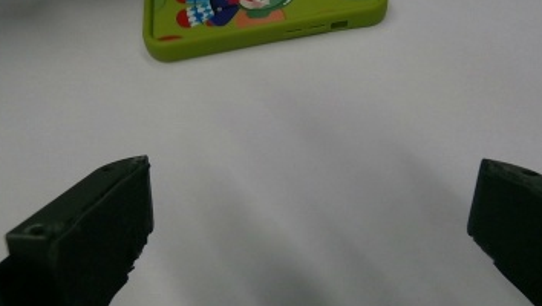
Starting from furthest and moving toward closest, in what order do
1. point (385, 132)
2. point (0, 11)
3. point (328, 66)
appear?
point (0, 11) > point (328, 66) > point (385, 132)

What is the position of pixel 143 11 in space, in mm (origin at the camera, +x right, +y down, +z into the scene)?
(-88, -98, 227)

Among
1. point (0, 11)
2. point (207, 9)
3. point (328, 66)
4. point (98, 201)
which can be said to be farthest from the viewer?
point (0, 11)

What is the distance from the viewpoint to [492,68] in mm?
179

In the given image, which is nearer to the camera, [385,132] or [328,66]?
[385,132]

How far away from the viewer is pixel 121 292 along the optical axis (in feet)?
0.453

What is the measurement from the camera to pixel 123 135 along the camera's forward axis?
0.177 metres

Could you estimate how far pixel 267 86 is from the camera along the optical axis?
0.606ft

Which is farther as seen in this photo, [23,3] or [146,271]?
[23,3]

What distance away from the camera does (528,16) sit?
196 mm

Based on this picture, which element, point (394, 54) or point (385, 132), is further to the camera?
point (394, 54)

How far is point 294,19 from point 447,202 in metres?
0.130

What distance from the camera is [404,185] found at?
0.490ft

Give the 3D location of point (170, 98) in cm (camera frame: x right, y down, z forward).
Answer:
(-5.6, -3.1, 18.6)

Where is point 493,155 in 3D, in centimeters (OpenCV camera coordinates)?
(10.4, 0.1, 15.3)

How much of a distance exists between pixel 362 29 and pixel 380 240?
129 millimetres

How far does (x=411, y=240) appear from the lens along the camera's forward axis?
0.137 metres

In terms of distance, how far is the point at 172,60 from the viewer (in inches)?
7.87

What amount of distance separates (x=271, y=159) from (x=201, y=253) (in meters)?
0.053

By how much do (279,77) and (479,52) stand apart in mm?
115

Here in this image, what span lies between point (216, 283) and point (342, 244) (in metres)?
0.054

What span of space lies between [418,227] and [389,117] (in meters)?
0.057

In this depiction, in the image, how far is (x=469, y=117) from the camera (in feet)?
0.539
